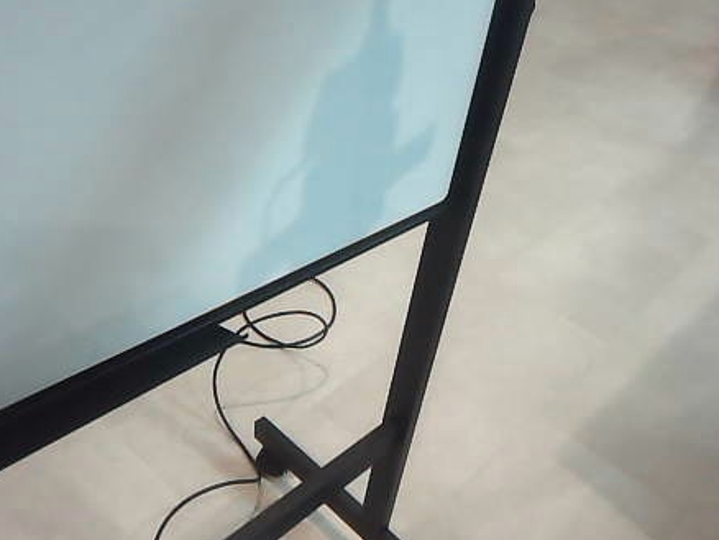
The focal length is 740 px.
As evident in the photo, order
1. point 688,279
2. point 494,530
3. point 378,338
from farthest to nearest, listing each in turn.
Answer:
point 688,279 → point 378,338 → point 494,530

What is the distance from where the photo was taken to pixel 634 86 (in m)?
2.863

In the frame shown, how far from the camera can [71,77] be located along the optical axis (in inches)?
14.88

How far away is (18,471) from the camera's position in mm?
1199

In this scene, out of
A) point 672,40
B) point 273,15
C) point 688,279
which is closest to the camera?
point 273,15

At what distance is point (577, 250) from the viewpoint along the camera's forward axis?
1925 millimetres

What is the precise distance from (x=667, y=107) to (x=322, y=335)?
1.822m

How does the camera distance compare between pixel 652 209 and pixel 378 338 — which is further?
pixel 652 209

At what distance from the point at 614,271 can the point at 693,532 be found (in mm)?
750

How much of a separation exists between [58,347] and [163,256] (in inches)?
3.39

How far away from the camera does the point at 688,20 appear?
3.583 metres

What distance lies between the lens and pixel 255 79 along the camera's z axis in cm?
46.9

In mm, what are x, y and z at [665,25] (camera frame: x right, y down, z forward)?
(1380, -1099, 3475)

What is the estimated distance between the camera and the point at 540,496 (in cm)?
128.2

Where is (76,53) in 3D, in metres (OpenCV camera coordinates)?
(-0.140, -0.107, 0.374)

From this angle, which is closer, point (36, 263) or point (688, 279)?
point (36, 263)

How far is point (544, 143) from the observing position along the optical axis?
2.384 meters

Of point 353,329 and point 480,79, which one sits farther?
point 353,329

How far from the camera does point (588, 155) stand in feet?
7.734

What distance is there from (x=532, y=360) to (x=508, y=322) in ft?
0.402

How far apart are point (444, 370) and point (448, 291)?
71.9 centimetres

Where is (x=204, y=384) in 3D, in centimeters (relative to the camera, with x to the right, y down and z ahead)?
(-29.4, 21.8, 139.8)

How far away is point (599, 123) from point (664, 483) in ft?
4.967
